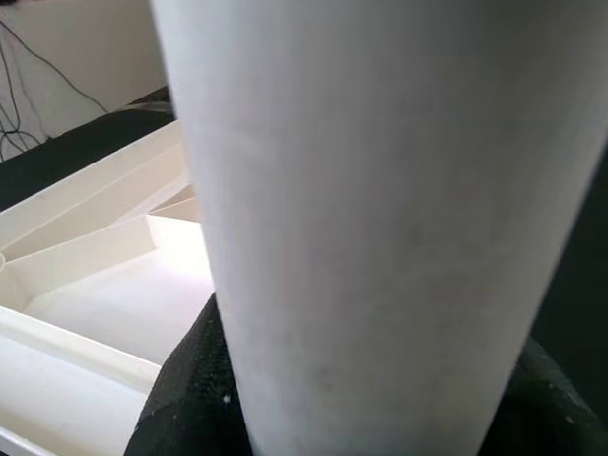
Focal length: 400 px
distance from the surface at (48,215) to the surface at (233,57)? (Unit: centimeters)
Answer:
30.7 centimeters.
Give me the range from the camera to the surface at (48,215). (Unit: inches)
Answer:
11.5 inches.
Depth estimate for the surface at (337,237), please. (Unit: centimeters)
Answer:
4.9 centimeters.
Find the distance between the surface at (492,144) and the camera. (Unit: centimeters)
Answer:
4.3 centimeters.
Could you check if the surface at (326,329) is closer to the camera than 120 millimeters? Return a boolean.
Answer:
True
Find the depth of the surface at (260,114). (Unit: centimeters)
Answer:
4.5 centimeters.
